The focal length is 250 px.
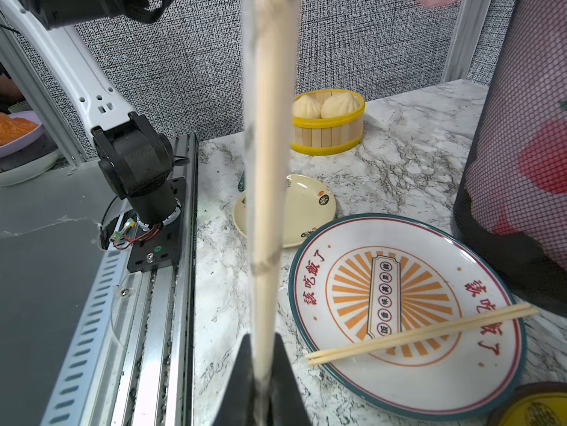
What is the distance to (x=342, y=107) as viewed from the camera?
48.6 cm

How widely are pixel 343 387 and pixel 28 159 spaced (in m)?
0.750

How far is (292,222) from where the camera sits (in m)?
0.373

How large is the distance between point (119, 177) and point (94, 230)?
17.8cm

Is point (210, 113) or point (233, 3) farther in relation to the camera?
point (210, 113)

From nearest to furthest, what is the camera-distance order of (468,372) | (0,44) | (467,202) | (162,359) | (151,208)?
(468,372) < (162,359) < (467,202) < (151,208) < (0,44)

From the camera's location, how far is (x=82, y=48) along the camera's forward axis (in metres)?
0.279

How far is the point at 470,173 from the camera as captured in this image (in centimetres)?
28.8

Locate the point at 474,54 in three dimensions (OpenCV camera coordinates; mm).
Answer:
(475, -372, 668)

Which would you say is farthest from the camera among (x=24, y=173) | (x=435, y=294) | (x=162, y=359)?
(x=24, y=173)

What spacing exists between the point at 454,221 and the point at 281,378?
33.1 cm

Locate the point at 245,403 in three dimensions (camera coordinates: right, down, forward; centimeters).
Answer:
(-1.0, 4.5, 6.5)

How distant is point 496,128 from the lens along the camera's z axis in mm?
241

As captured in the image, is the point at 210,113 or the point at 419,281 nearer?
the point at 419,281

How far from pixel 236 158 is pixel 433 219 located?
0.368 metres

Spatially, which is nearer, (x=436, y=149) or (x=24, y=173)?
(x=436, y=149)

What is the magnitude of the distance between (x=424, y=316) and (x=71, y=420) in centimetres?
33.9

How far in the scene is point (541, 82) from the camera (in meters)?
0.196

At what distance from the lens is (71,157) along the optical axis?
584 mm

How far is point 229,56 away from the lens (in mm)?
584

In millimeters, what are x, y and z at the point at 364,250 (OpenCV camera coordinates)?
(97, 42, 319)

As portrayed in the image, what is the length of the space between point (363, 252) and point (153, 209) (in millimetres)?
300

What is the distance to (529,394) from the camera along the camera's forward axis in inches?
7.93
